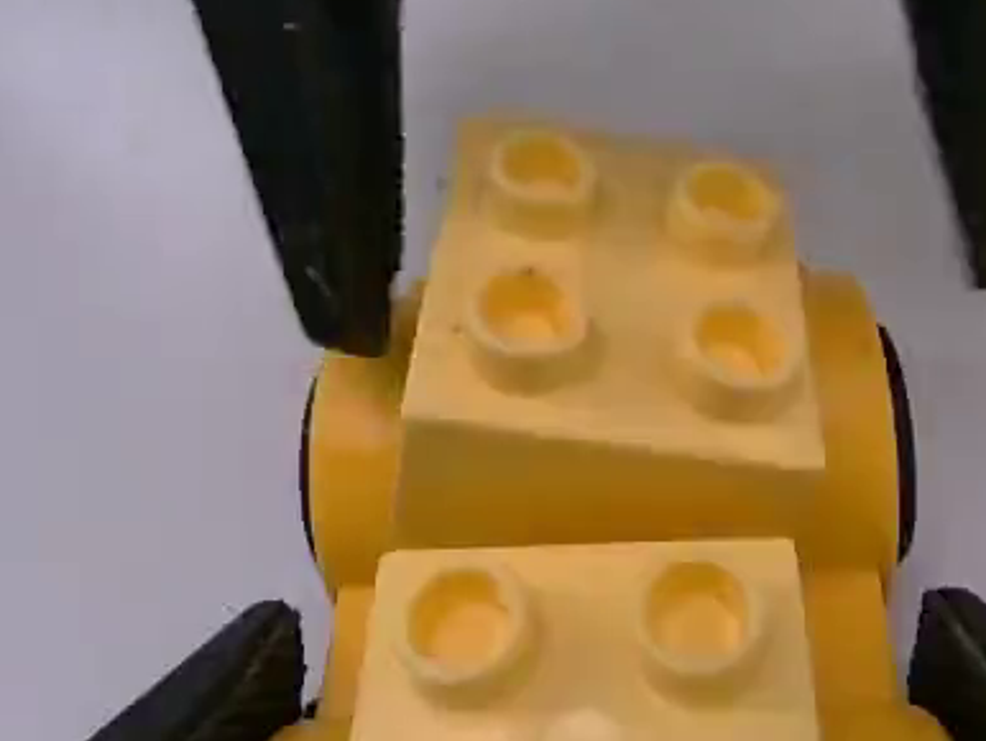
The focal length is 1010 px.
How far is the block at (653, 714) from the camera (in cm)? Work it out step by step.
Actual span ≈ 3.2 cm
Endpoints: (356, 714), (816, 714)
Apparent span = 816 - 356 = 460 px
Distance from the camera = focal length · actual span / apparent span = 1010 · 3.2 / 460 = 7.0 cm
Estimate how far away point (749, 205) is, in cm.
9.3
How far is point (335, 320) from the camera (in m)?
0.09
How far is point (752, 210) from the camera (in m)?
0.09
